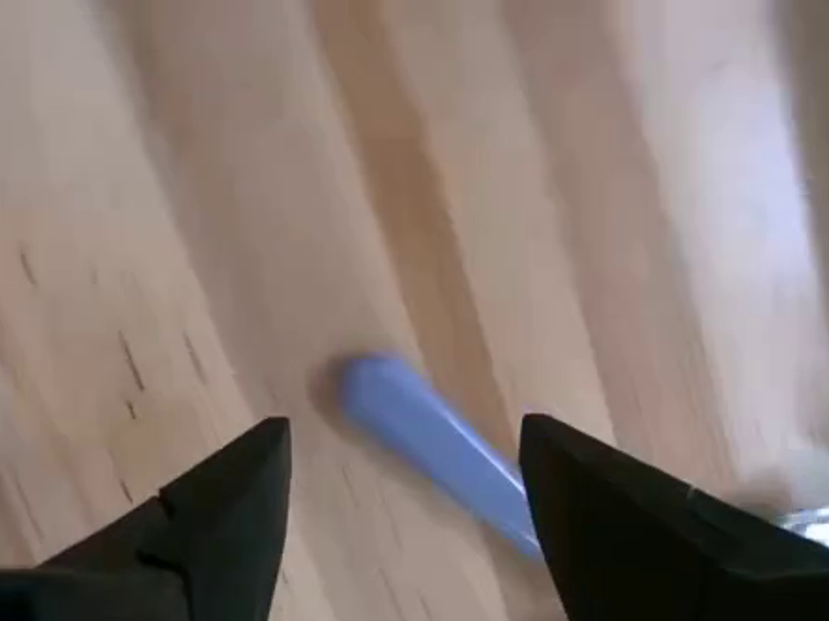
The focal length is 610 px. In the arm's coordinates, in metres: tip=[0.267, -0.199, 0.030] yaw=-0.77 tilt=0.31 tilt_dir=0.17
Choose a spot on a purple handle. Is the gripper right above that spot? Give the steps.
Purple handle: pixel (435, 455)
Spot straight below the gripper: (363, 394)
Offset right in the image ≈ 0.020 m
Offset up in the image ≈ -0.018 m
Image right, in the arm's axes = (cos(yaw), sin(yaw)) = (cos(-0.77), sin(-0.77)) = (0.718, -0.696)
Image up, in the arm's axes = (-sin(yaw), cos(yaw)) = (0.696, 0.718)
Move = offset right × image right + offset up × image up = 0.020 × (0.718, -0.696) + (-0.018) × (0.696, 0.718) = (0.002, -0.027) m
Target = tip + move = (0.267, -0.199) + (0.002, -0.027) = (0.269, -0.226) m
Distance to move = √(0.002² + (-0.027)²) = 0.027 m
Lined up (within 0.02 m)? 0.027 ≥ 0.02, so no
